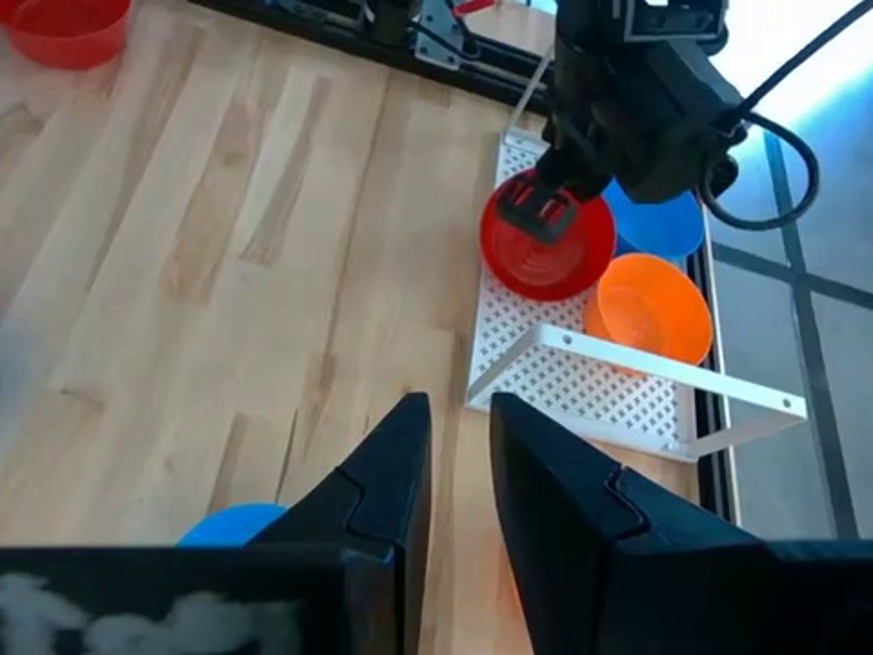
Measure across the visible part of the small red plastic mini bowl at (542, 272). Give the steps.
Actual size ~ 11.8 cm
Opposite edges: (480, 227), (609, 258)
Size in the image = sqrt((609 - 480)**2 + (258 - 227)**2) = 133 px
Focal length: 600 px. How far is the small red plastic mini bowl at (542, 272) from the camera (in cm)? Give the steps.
Distance = focal length * actual size / size in the image = 600 * 11.8 / 133 = 53.2 cm
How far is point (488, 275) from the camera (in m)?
0.559
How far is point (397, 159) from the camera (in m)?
0.593
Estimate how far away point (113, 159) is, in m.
0.506
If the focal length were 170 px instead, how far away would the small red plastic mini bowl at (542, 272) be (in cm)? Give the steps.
Distance = focal length * actual size / size in the image = 170 * 11.8 / 133 = 15.1 cm
